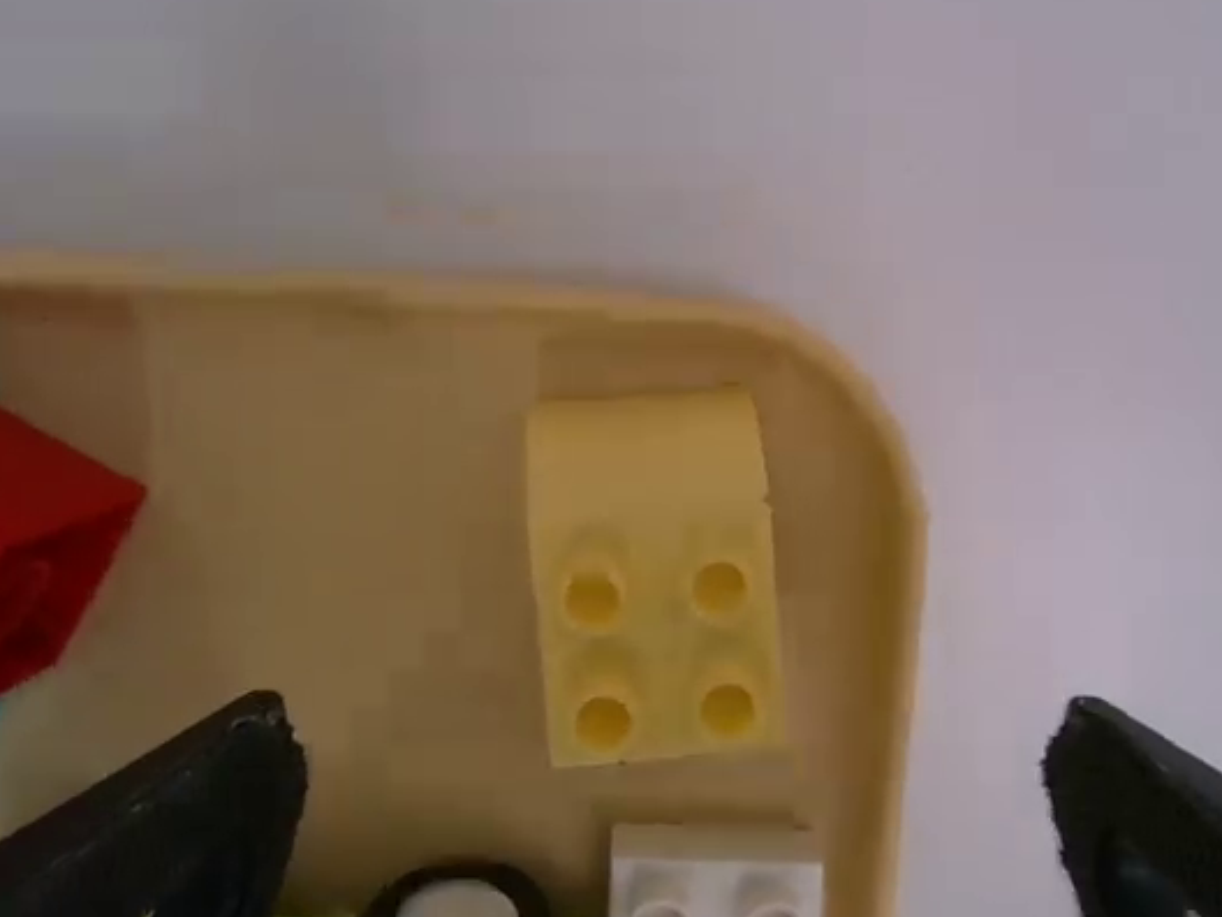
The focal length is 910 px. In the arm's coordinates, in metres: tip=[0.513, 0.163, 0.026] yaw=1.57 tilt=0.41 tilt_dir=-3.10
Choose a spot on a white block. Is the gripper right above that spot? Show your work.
White block: at (716, 899)
Spot straight below the gripper: (673, 670)
Gap right in the image ≈ 0.007 m
Gap up in the image ≈ -0.039 m
Image right, in the arm's axes = (cos(yaw), sin(yaw)) = (cos(1.57), sin(1.57)) = (0.001, 1.000)
Image up, in the arm's axes = (-sin(yaw), cos(yaw)) = (-1.000, 0.001)
Move = gap right × image right + gap up × image up = 0.007 × (0.001, 1.000) + (-0.039) × (-1.000, 0.001) = (0.039, 0.007) m
Goal = tip + move = (0.513, 0.163) + (0.039, 0.007) = (0.552, 0.170) m
Distance to move = √(0.039² + 0.007²) = 0.040 m
Lined up (within 0.02 m)? 0.040 ≥ 0.02, so no
